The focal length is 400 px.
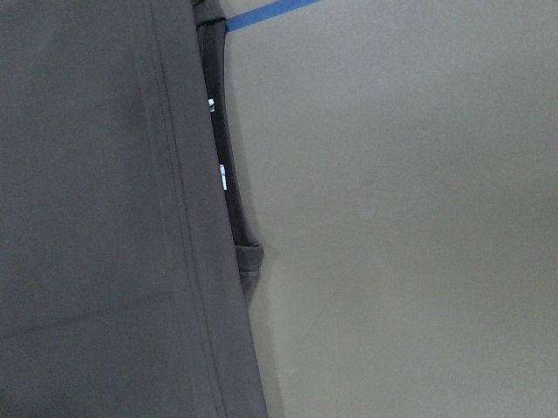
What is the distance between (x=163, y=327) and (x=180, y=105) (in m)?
0.167

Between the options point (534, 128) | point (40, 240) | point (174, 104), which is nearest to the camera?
point (534, 128)

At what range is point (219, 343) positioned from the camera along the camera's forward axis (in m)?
0.292

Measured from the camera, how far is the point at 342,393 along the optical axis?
279mm

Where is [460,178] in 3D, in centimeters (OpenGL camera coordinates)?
(11.7, 1.9, -26.2)

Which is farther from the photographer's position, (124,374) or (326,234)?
(124,374)

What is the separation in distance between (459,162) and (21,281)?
0.350 m

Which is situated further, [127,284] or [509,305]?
[127,284]

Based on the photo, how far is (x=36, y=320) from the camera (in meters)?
0.329

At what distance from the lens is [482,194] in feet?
0.851

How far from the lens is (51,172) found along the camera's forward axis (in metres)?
0.325

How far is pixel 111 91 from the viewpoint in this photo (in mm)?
313

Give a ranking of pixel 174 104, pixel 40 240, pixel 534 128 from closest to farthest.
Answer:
pixel 534 128 < pixel 174 104 < pixel 40 240

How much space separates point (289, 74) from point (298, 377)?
21.4cm

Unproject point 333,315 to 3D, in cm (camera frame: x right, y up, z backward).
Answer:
(3.7, -7.5, -28.0)

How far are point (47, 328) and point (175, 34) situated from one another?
0.254 m

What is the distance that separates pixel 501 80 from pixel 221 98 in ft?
0.615

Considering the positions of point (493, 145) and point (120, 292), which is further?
point (120, 292)

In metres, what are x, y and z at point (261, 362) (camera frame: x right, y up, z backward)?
(-0.013, -0.112, -0.291)

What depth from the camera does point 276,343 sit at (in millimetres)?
288

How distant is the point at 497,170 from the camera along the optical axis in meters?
0.257

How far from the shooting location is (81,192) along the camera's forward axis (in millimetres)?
319

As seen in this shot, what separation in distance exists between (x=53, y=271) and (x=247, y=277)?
16.3 cm
